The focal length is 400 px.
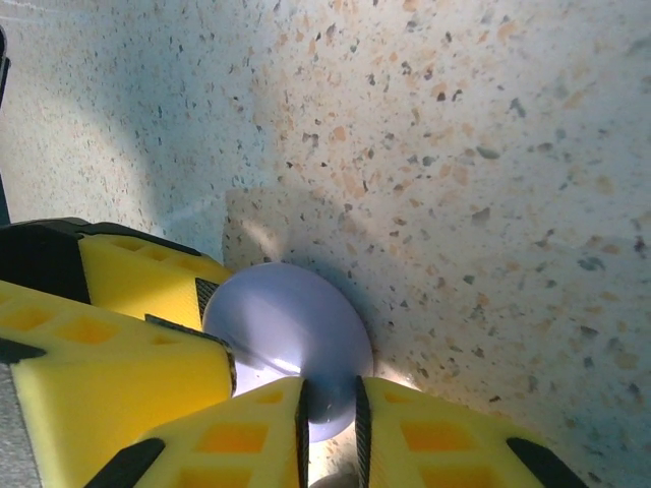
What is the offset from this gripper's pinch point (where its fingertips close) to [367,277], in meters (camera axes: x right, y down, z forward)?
(0.009, -0.027, 0.006)

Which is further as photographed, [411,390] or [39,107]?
[39,107]

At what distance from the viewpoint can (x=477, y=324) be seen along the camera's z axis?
0.081 metres

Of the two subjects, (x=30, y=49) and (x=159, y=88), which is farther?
(x=30, y=49)

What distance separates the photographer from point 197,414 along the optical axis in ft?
0.232

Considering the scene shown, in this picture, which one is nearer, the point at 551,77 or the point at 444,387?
the point at 551,77

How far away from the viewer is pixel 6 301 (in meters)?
0.083

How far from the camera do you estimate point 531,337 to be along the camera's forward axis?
0.074 metres

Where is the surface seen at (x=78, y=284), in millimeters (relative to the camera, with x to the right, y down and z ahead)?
(-78, 11, 124)

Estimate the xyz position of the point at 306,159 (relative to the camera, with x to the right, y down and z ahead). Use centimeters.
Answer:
(-0.5, -2.4, 10.5)

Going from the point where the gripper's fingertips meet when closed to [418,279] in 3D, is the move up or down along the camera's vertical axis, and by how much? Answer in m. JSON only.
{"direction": "up", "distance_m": 0.028}

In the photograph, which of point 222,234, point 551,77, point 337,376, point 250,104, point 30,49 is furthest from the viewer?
point 30,49

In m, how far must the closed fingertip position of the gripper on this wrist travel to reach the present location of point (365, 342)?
0.015

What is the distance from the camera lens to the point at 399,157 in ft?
0.281

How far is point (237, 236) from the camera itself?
13.7cm

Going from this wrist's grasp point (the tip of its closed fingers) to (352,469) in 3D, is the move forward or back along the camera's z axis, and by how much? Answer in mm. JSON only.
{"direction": "forward", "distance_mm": 27}

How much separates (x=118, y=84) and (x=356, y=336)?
0.165m

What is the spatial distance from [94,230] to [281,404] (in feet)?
0.310

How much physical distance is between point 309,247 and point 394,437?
2.35 inches

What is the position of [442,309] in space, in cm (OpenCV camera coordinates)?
(2.5, 1.3, 8.6)

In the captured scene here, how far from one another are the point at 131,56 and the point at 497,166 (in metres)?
0.160

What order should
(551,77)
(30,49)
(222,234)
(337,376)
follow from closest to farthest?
(551,77)
(337,376)
(222,234)
(30,49)

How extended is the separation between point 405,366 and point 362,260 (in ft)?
0.091

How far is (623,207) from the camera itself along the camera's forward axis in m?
0.060

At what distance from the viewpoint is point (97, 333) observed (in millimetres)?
84

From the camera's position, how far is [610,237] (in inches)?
2.44
